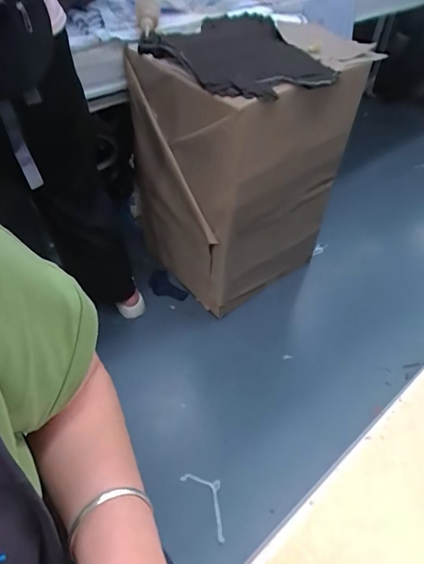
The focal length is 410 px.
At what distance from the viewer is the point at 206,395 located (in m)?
1.265

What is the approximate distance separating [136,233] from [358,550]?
1.331 meters

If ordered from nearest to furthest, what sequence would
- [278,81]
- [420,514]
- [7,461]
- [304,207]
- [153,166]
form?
[7,461], [420,514], [278,81], [153,166], [304,207]

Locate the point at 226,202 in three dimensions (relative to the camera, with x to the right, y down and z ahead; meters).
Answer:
(0.039, -0.210, 1.077)

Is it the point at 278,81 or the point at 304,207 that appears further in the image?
the point at 304,207

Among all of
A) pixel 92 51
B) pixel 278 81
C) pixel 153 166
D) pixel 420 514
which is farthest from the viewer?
pixel 153 166

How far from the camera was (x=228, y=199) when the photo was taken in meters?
1.070

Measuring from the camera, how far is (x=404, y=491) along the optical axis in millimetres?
341

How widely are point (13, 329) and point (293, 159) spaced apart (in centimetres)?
99.7

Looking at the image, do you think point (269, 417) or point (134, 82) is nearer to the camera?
point (134, 82)

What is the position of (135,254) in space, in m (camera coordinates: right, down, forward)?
(-0.276, -0.100, 1.482)

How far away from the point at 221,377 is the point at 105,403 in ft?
3.237

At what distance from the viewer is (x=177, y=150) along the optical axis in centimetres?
104.8

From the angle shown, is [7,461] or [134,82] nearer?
[7,461]

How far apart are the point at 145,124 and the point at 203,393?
2.617 ft

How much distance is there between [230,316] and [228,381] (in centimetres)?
22.0

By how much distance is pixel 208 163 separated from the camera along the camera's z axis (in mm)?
1015

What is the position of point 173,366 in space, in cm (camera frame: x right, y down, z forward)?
(-12.5, 27.3, 132.2)

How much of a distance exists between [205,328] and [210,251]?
1.035 feet

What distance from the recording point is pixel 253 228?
1225mm

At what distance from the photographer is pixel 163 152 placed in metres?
1.072

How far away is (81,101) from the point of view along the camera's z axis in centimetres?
84.8

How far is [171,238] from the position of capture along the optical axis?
4.296ft
